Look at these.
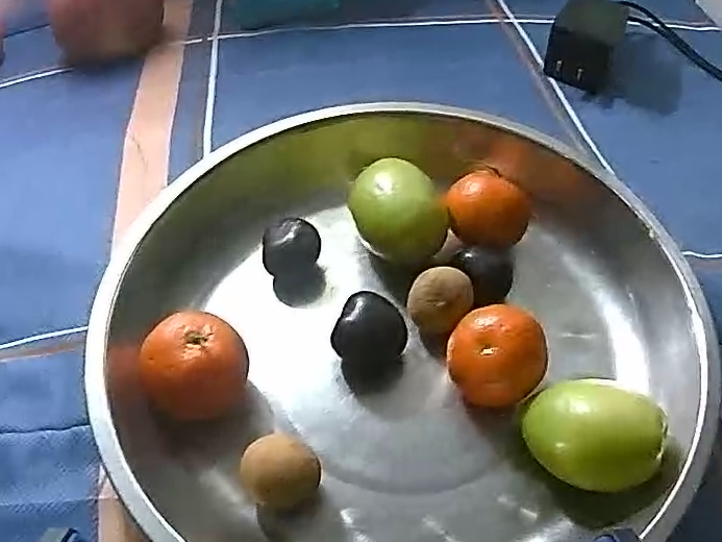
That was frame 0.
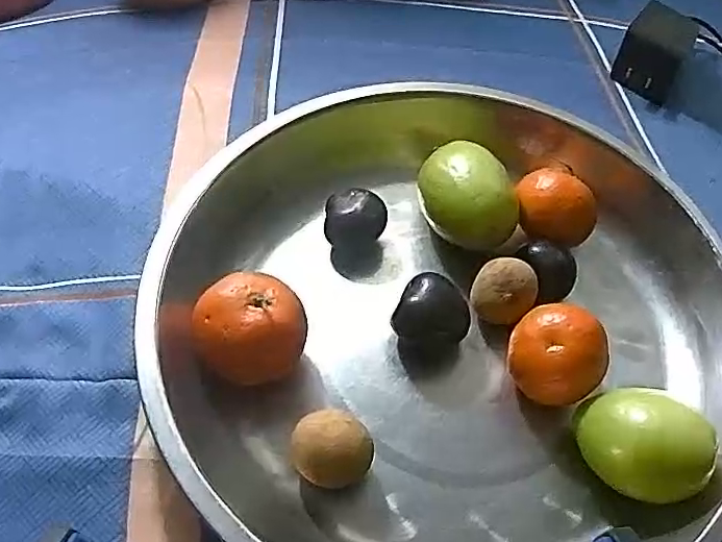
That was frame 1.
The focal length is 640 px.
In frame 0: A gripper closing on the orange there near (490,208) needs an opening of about 36 mm.
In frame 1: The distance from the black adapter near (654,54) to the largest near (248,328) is 286 mm.
